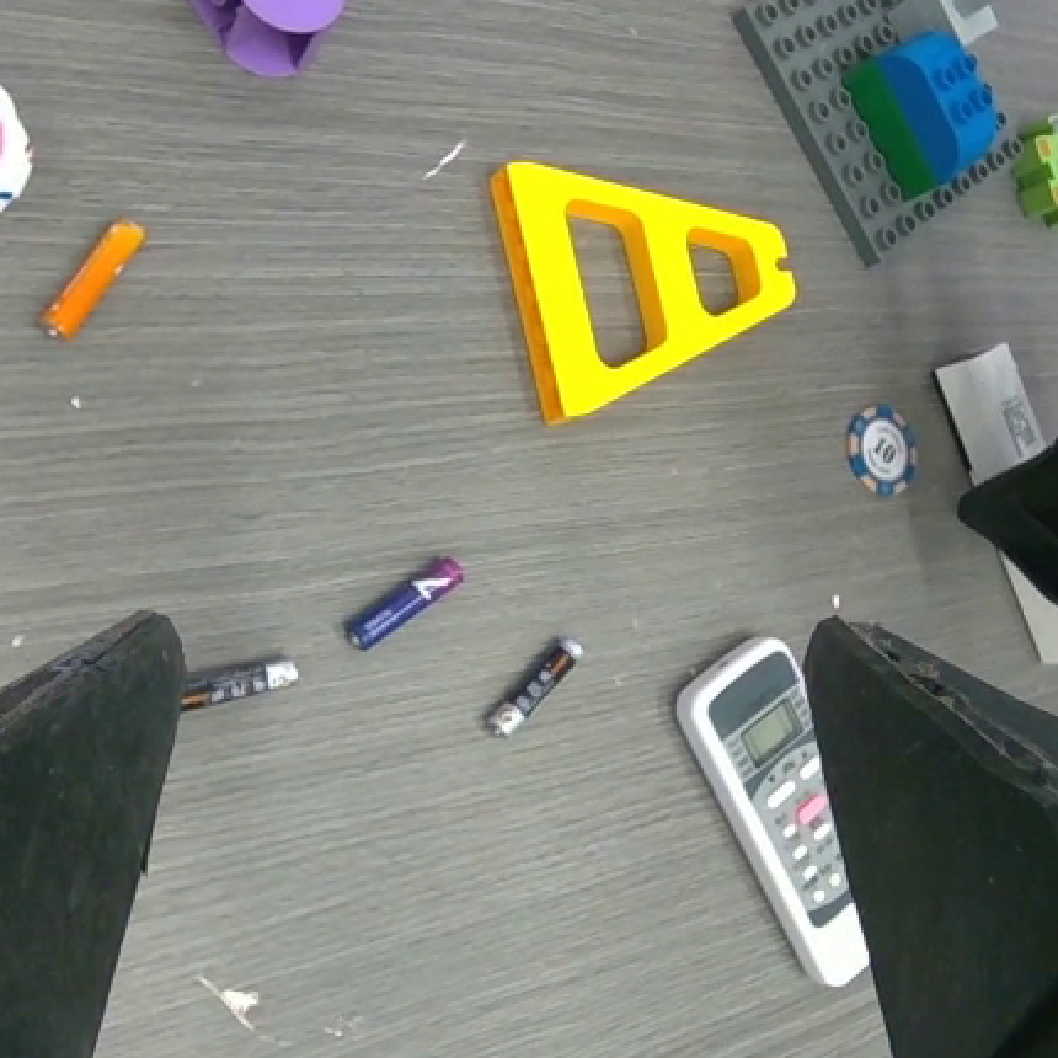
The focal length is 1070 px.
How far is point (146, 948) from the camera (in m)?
0.311
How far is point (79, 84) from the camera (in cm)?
33.5
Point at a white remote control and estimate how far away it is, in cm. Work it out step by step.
Position in the image: (744, 714)
Edge pixels: (725, 654), (836, 986)
Size in pixels = √((836 − 725)² + (986 − 654)²) = 350 px
True size ≈ 13.7 cm
Distance from the camera = focal length × true size / size in pixels = 1070 × 13.7 / 350 = 41.9 cm
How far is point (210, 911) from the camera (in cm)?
32.1
